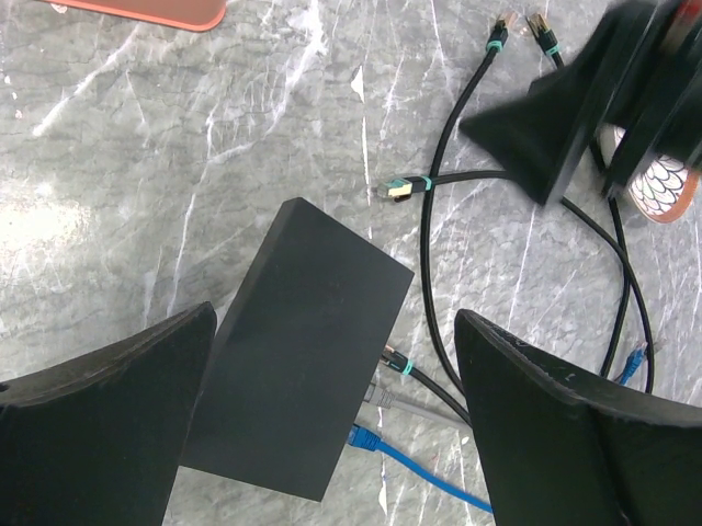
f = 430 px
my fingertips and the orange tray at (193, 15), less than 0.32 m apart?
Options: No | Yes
Yes
